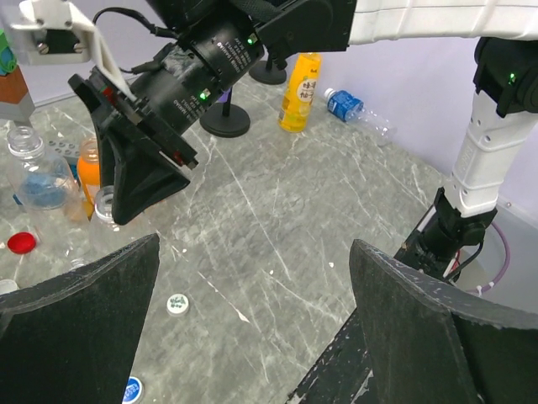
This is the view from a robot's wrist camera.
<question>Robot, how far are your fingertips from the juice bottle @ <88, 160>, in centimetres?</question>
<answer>42.7 centimeters from the fingertips.</answer>
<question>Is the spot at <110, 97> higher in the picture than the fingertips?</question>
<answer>Yes.</answer>
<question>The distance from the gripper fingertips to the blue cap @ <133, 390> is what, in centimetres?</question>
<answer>roughly 34.2 centimeters</answer>
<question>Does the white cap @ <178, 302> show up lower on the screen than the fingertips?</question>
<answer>Yes.</answer>
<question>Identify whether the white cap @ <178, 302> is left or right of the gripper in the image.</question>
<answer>I'm going with left.</answer>
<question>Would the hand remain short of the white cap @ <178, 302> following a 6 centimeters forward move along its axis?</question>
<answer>Yes</answer>
